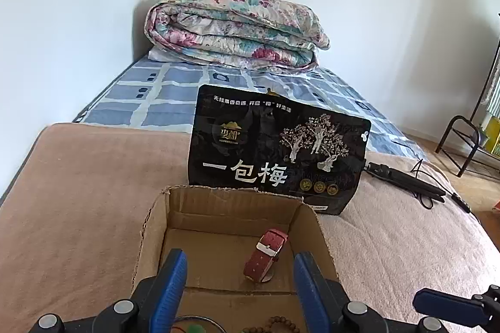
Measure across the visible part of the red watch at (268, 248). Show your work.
Actual size ≈ 5.5 cm
Opposite edges: (252, 280), (278, 229)
Size in the image = √((278 − 252)² + (280 − 229)²) = 57 px
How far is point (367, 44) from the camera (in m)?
1.357
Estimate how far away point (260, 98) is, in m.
0.308
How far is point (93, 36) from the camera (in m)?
0.512
